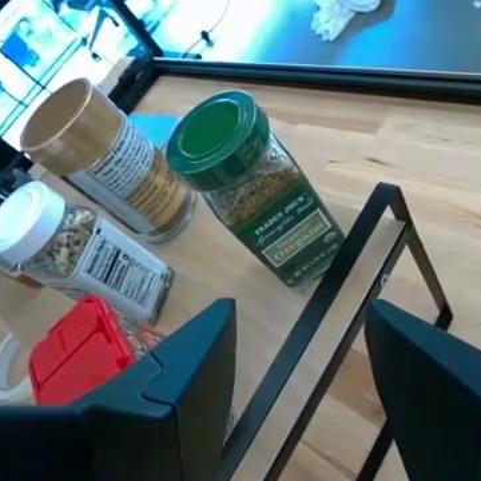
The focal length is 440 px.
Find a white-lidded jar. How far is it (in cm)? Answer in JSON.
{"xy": [48, 234], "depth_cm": 22.0}
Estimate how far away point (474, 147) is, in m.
0.410
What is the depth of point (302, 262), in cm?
22.6
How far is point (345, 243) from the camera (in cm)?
20.8
